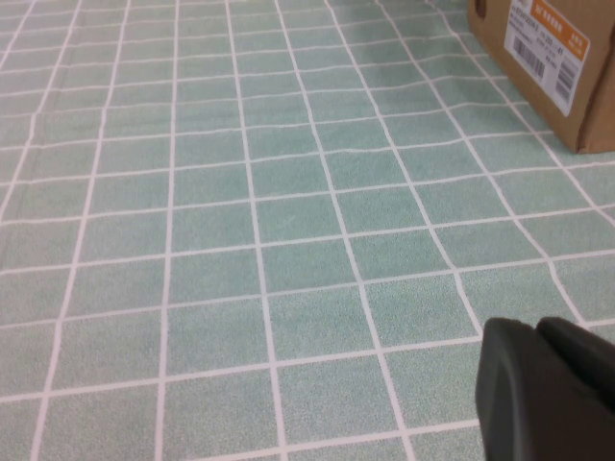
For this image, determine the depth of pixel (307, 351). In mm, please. 254
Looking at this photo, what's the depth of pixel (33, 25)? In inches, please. 20.8
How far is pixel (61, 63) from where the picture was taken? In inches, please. 18.5
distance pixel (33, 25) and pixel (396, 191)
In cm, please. 39.3
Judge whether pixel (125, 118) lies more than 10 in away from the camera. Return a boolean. True
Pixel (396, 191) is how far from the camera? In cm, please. 33.4
